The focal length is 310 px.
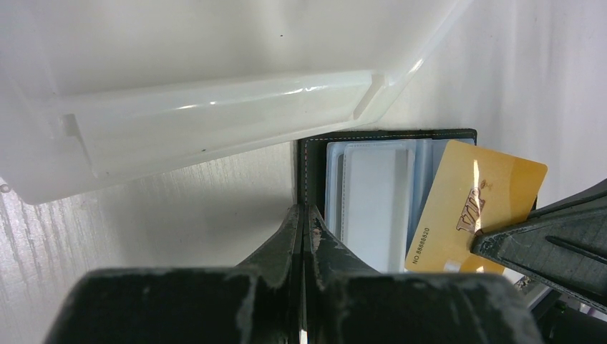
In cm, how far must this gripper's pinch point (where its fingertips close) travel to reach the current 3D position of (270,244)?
5.6

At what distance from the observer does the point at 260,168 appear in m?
0.140

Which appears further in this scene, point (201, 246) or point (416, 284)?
point (201, 246)

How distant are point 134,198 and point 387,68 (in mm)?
143

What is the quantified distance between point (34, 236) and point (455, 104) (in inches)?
9.28

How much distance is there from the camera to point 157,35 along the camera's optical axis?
11.0 cm

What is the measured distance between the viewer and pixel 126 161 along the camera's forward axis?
8.0cm

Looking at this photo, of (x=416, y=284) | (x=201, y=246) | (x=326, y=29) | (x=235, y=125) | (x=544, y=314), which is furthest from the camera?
(x=544, y=314)

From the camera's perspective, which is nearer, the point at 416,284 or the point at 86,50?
the point at 416,284

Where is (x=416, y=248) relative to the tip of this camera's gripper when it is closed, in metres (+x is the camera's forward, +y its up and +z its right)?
(0.039, -0.027, 0.068)

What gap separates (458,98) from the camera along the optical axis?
0.716ft

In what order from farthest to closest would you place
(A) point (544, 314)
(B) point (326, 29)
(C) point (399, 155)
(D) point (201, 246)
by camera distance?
(A) point (544, 314) > (C) point (399, 155) > (B) point (326, 29) > (D) point (201, 246)

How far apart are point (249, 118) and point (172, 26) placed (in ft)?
0.173

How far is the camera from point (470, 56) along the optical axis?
220 millimetres

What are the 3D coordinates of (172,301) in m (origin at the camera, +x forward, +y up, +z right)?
(0.031, -0.013, -0.014)

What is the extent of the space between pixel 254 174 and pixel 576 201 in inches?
6.79

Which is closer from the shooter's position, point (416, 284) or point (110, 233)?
point (416, 284)

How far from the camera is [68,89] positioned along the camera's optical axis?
0.323ft

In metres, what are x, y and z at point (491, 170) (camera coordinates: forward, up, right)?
(0.173, 0.002, 0.103)

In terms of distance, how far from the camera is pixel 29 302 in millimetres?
100

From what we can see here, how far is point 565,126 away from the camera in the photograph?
1.102ft

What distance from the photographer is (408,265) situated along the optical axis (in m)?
0.190

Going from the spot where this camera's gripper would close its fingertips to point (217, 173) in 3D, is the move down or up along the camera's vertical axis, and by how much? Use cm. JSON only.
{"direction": "up", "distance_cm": 1.9}

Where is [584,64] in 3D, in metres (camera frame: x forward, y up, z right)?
(0.346, 0.123, 0.311)

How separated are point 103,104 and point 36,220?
60mm

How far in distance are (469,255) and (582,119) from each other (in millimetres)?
317

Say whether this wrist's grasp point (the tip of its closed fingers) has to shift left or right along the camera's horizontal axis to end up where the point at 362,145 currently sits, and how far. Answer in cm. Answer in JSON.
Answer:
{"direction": "right", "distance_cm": 3.0}
